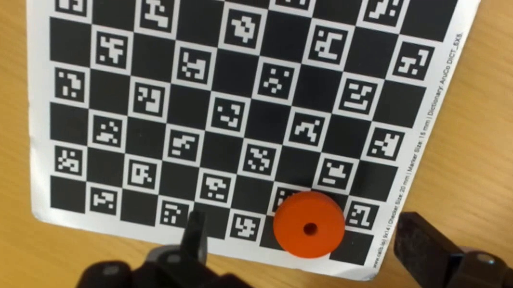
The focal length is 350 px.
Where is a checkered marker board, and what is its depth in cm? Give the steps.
Pixel: (216, 106)
Opposite edges: (31, 139), (427, 139)
Span in pixels = 427 - 31 = 396 px
Physical span ≈ 20.2 cm
Distance from the camera = focal length × physical span / span in pixels = 350 × 20.2 / 396 = 17.9 cm
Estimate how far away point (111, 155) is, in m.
0.186
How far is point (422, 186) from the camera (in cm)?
18.8
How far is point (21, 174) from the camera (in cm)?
21.7
